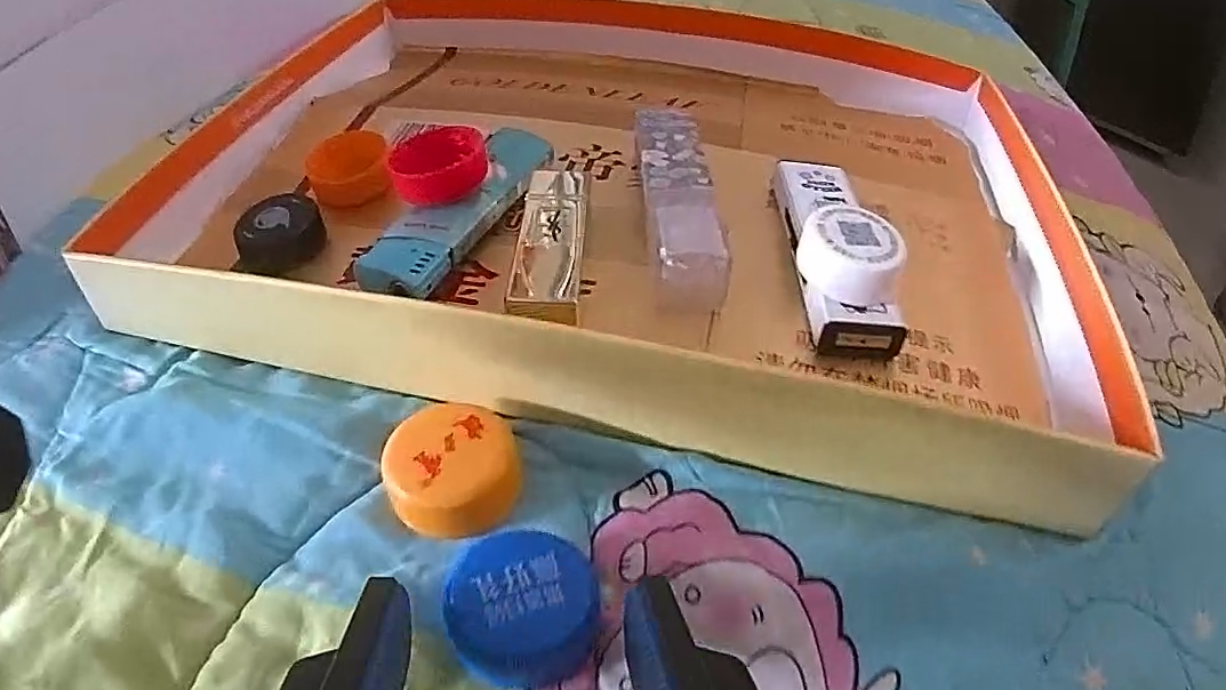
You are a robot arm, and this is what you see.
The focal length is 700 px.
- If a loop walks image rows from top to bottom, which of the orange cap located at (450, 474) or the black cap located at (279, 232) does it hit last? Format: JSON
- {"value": "the orange cap"}
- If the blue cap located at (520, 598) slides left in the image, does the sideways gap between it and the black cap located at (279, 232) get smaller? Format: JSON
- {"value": "yes"}
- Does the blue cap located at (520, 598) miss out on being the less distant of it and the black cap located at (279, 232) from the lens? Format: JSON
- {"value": "no"}
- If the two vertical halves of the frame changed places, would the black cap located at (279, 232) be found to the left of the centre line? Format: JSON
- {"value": "no"}
